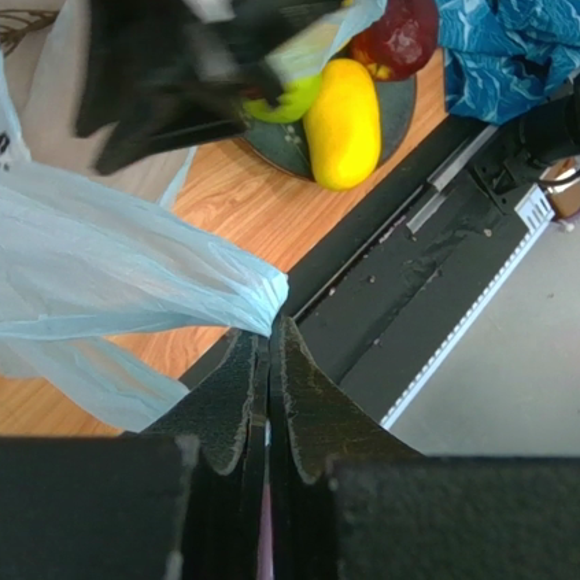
the glossy yellow fruit at pixel (x=343, y=130) grasp width (cm) = 6
the glossy yellow fruit at pixel (x=343, y=130) length (cm) = 10
the glossy yellow fruit at pixel (x=343, y=130) to the dark plate at pixel (x=279, y=141) dist (cm) = 6
the dark red apple at pixel (x=392, y=48) depth (cm) = 48
